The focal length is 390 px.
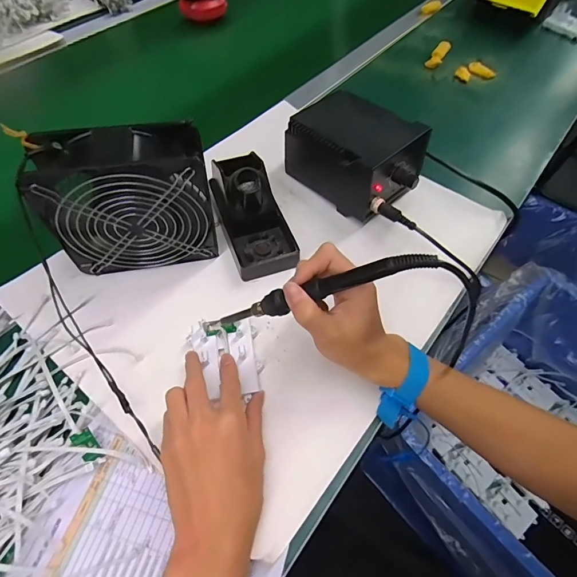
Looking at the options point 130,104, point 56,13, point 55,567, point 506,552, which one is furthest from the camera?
point 130,104

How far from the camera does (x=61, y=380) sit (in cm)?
36.4

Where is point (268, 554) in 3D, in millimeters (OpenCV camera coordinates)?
(-15, 198, 288)

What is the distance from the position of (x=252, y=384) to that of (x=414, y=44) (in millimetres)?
704

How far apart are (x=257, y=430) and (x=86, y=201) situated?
0.248m

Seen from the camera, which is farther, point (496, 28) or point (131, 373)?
point (496, 28)

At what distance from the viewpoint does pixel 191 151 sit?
356mm

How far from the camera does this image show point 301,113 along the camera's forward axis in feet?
1.543

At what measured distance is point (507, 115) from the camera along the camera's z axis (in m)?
0.648

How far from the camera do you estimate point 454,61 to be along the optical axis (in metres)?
0.680

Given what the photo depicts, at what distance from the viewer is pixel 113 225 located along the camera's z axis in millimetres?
367

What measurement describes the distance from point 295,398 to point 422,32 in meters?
0.739

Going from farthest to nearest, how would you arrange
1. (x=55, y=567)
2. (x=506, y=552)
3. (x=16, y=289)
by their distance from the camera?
(x=506, y=552)
(x=16, y=289)
(x=55, y=567)

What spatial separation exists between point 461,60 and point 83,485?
2.690 feet

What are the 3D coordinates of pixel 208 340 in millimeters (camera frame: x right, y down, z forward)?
(-80, 52, 387)

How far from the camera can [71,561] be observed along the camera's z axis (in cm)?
29.5

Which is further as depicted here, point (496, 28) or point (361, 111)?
point (496, 28)

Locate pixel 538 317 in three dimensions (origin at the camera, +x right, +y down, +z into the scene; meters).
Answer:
(0.442, 0.052, 0.683)

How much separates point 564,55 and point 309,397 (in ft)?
2.812

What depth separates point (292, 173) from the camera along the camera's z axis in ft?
1.708

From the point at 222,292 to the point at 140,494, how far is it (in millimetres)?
207

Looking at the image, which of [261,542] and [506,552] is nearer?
[261,542]

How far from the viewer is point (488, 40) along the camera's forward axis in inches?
28.55
